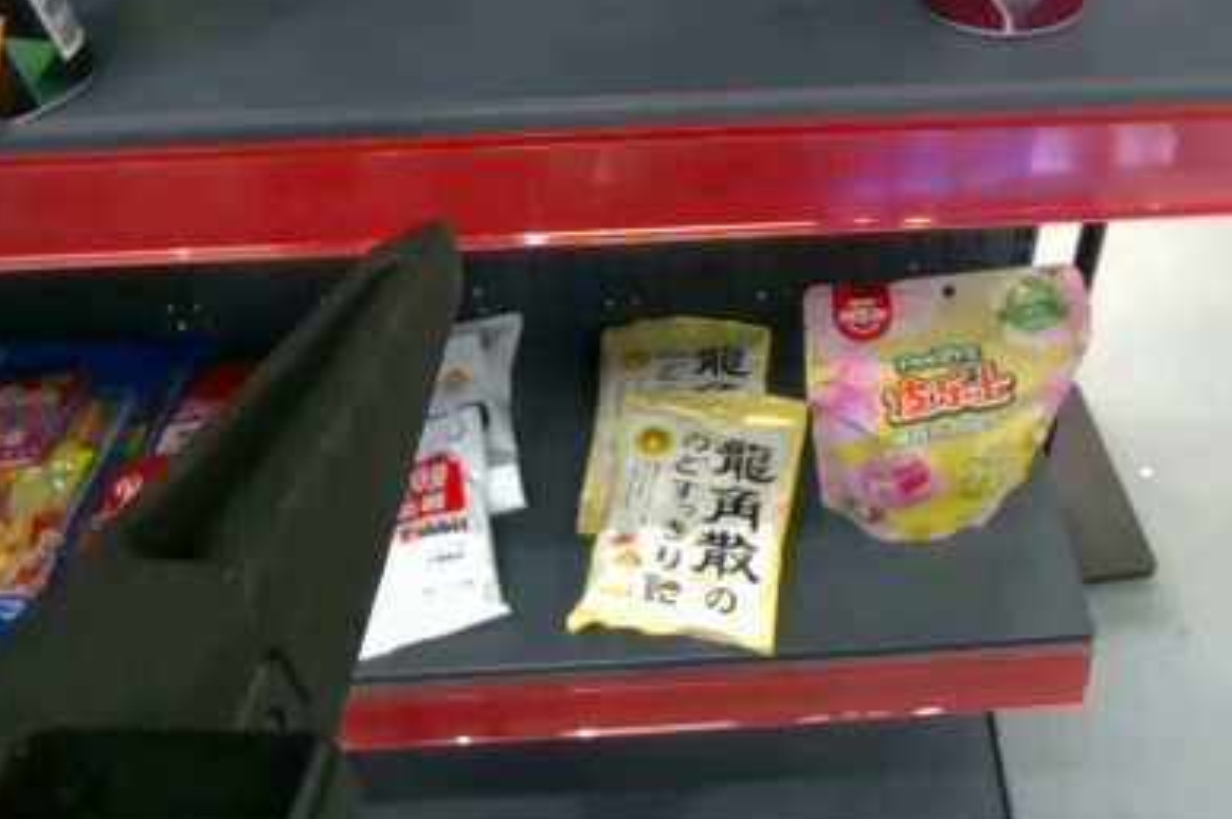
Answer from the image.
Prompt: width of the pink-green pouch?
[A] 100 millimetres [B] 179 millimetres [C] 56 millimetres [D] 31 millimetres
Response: B

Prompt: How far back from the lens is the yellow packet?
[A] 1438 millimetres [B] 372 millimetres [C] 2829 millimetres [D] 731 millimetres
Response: D

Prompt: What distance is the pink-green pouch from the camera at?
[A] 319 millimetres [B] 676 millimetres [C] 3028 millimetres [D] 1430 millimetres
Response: B

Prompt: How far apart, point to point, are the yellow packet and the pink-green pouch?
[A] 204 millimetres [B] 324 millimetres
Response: A

